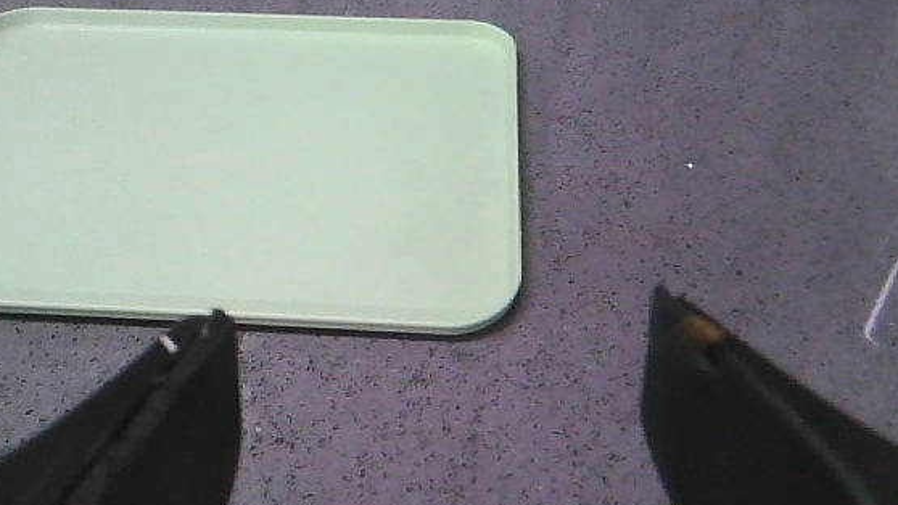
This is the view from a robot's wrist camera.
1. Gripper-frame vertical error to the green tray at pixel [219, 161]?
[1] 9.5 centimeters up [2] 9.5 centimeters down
[2]
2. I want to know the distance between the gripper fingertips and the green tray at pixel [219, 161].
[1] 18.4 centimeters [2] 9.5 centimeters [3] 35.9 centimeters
[3]
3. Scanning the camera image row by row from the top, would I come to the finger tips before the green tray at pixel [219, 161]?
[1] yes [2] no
[2]
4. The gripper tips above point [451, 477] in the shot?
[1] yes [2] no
[1]
